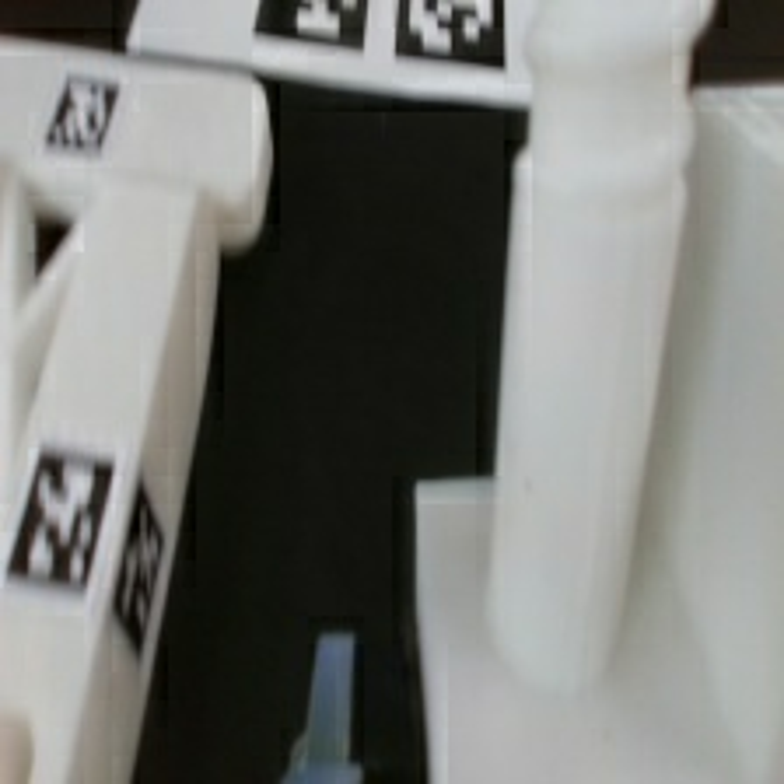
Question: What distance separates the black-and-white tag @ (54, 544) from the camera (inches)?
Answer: 5.2 inches

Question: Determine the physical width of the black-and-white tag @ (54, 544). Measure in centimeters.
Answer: 1.9 centimeters

